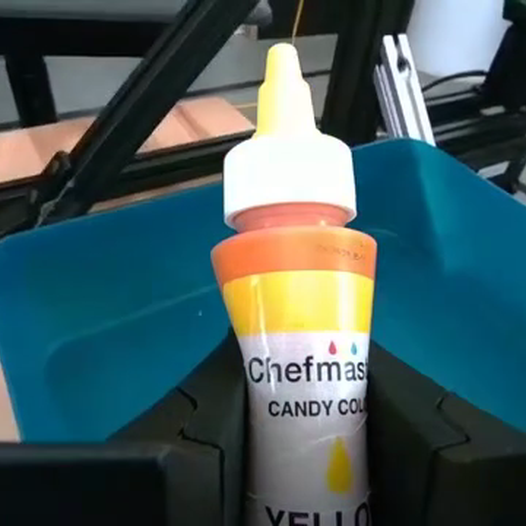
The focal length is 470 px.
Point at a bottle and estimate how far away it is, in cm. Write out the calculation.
Pixel: (295, 263)
Edge pixels: (219, 284), (373, 284)
Span in the image = 373 - 219 = 154 px
Physical span ≈ 2.8 cm
Distance = focal length · physical span / span in the image = 470 · 2.8 / 154 = 8.5 cm
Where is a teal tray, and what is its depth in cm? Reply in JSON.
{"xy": [516, 316], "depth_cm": 26.4}
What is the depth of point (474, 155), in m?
0.422
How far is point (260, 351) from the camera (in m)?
0.081
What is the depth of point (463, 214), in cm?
27.8
